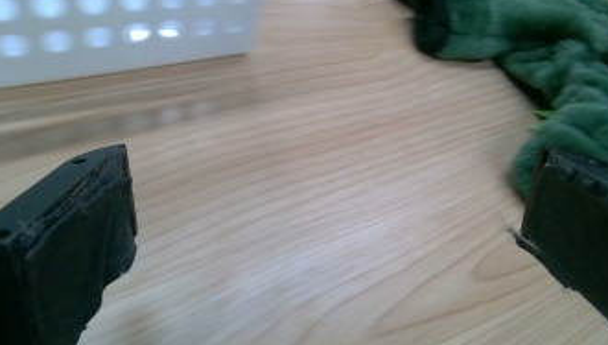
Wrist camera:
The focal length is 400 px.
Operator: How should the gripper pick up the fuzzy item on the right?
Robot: It should close gently on a fold of the soft material and lift slowly to avoid snagging it.
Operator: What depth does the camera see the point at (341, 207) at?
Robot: About 16.1 cm.
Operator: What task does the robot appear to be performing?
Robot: The task is not certain, but the open gripper appears to be positioned over a tabletop to pick up or move an item.
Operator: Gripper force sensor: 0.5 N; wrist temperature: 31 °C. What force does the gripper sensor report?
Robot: The gripper force sensor reports 0.5 N.
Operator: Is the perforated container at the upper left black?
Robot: No, it is white.
